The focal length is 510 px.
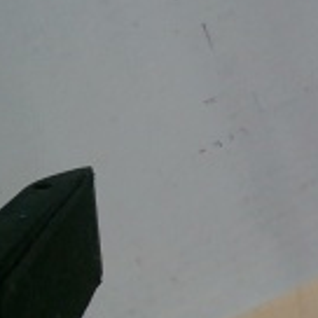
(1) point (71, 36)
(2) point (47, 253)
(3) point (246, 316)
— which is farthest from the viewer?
(3) point (246, 316)

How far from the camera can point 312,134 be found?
1.056 ft

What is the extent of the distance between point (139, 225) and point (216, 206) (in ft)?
0.167

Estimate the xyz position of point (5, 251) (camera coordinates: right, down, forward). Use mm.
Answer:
(-21, 13, 77)

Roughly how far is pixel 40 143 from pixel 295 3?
0.577 ft

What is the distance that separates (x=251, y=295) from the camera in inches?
13.62

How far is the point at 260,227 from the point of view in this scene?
0.335 meters

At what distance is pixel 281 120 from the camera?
0.319m

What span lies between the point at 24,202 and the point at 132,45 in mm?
227

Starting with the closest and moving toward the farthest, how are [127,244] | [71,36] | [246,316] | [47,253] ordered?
[47,253], [71,36], [127,244], [246,316]

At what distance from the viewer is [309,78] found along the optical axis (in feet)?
1.030

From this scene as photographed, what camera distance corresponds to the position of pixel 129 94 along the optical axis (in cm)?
31.3

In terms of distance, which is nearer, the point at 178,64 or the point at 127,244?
the point at 178,64

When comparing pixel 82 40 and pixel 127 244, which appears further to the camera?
pixel 127 244

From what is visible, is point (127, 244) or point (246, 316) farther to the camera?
point (246, 316)

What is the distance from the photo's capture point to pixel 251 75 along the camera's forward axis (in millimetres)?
313

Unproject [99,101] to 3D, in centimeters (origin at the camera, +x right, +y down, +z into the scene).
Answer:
(-3.4, -3.4, 31.3)

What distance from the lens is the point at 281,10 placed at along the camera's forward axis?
0.304 metres

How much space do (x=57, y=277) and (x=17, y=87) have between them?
9.42 inches

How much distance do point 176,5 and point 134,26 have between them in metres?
0.028

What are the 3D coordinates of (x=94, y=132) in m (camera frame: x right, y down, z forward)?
(-0.037, -0.016, 0.317)

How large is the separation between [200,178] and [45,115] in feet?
0.329

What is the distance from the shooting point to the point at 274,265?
0.341 m
